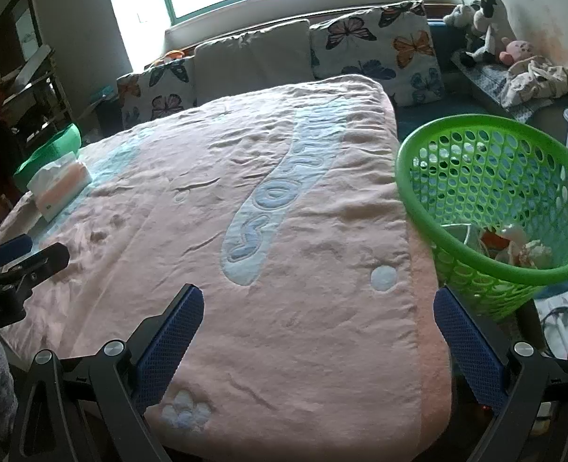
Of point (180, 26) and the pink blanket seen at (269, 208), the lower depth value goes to the pink blanket seen at (269, 208).
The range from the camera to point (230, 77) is 118.3 cm.
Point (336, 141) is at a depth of 37.9 cm.
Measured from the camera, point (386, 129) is 37.8 cm away.
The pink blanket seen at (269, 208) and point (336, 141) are 14.6 cm apart.
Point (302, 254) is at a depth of 25.6 cm.
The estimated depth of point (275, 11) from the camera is 157.3 cm.
